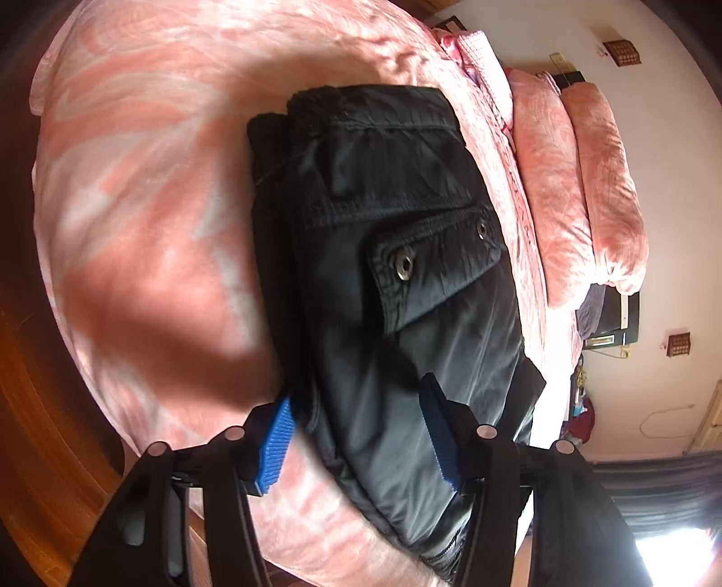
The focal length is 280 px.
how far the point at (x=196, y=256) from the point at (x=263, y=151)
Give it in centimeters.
approx. 5.1cm
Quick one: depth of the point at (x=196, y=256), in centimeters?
approx. 8.8cm
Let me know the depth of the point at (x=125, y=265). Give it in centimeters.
approx. 6.9cm
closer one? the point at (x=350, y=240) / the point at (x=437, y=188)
the point at (x=350, y=240)
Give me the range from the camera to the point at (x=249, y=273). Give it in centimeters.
approx. 10.3cm
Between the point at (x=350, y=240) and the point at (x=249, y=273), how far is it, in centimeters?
approx. 4.2cm
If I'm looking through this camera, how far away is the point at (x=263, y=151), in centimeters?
approx. 9.8cm
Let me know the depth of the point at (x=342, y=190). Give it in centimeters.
approx. 9.5cm
